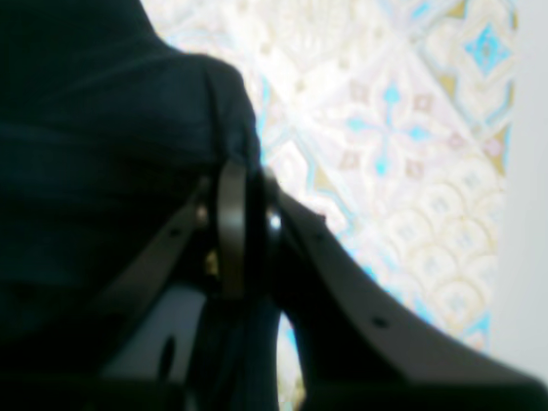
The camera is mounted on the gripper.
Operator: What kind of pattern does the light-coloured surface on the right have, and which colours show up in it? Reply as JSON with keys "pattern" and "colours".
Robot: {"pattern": "patchwork of decorative tile-like motifs", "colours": ["white", "light blue", "pink", "yellow"]}
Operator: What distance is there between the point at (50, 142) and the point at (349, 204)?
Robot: ~18.0 centimetres
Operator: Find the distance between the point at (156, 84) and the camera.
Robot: ~17.4 centimetres
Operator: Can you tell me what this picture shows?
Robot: A blurry close-up of dark, folded fabric lying on a pale patterned surface, with dark gripper parts reaching in from the bottom.
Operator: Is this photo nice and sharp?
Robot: No, it is quite blurry and out of focus.
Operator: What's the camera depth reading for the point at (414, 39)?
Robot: ~22.6 centimetres
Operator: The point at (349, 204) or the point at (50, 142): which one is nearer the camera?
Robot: the point at (50, 142)
